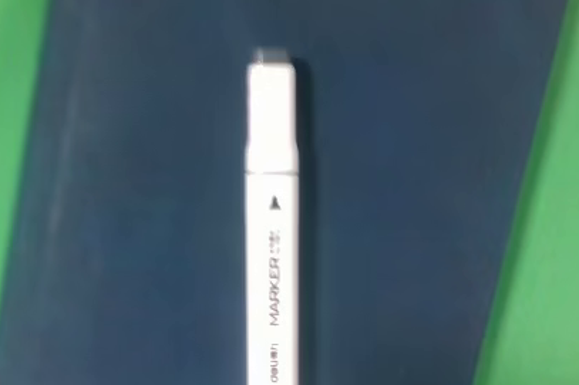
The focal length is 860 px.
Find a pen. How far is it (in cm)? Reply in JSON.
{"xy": [273, 311], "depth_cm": 27.3}
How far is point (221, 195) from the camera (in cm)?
28.7
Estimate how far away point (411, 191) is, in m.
0.284
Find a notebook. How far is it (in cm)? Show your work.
Position in the image: (125, 269)
Opposite edges: (20, 189), (497, 284)
Apparent size = sqrt((497 - 20)**2 + (284 - 189)**2) = 486 px
True size ~ 16.2 cm
Depth = focal length * true size / apparent size = 860 * 16.2 / 486 = 28.7 cm
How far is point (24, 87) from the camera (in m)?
0.303
